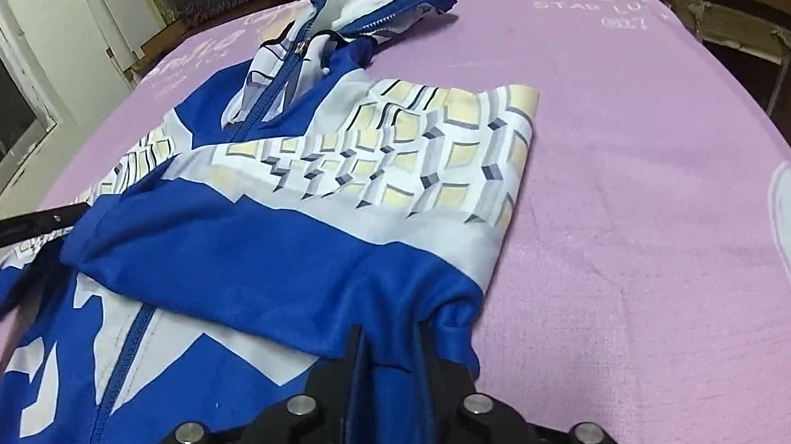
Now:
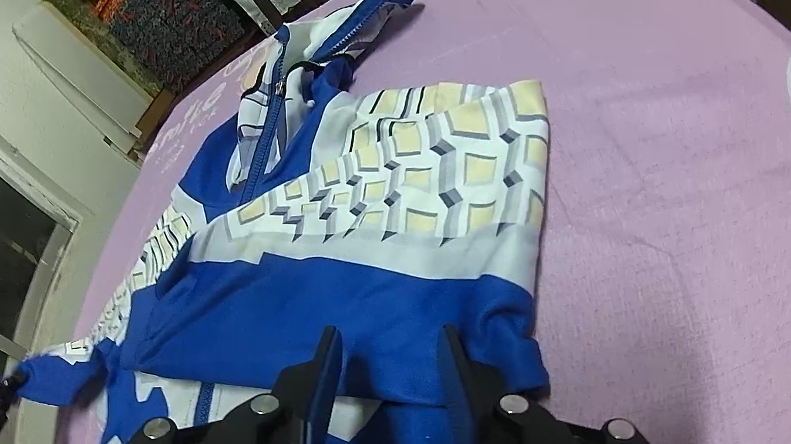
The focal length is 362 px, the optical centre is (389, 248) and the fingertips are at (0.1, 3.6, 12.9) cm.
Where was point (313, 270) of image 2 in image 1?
[283, 221]
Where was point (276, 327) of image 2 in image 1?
[235, 262]
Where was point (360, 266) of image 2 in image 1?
[329, 227]
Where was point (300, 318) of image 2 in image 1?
[260, 263]
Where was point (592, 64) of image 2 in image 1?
[595, 112]
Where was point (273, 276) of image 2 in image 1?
[243, 217]
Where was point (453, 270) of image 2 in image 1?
[411, 242]
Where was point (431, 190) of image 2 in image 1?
[414, 172]
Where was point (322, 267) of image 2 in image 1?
[293, 221]
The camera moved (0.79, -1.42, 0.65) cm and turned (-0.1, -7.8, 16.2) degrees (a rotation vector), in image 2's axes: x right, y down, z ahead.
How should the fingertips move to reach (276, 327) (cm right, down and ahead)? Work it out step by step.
Same point in image 1: (235, 262)
Lens distortion: small
With the camera's turn undone = (235, 262) rotated by (0.1, 7.8, -16.2) degrees = (299, 295)
Disparity in y = 295 − 327 = -32 px
Pixels from centre = 295 − 248 = 47 px
Depth = (focal length × move down − pixels from centre × move ahead) / disparity = (362 × (-1.42) − 47 × 0.65) / (-32) = (-514.04 − 30.55) / (-32) = -544.59 / (-32) = 17.0 cm
Right of the camera ≈ -5.6 cm
Down from the camera ≈ 3.9 cm
From the fingertips = (right, down, depth) − fingertips = (-5.6, 3.9, 17.0) − (0.1, 3.6, 12.9) = (-5.7, 0.3, 4.1) cm
Would the fingertips close on that exact spot? no
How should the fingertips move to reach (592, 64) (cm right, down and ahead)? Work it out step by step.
Same point in image 1: (595, 112)
Lens distortion: too large to triangulate
Depth by eye ≈ 16.4 cm
Right of the camera ≈ 11.6 cm
Down from the camera ≈ -10.6 cm
From the fingertips = (right, down, depth) − fingertips = (11.6, -10.6, 16.4) − (0.1, 3.6, 12.9) = (11.5, -14.2, 3.5) cm
Would the fingertips close on that exact spot? no
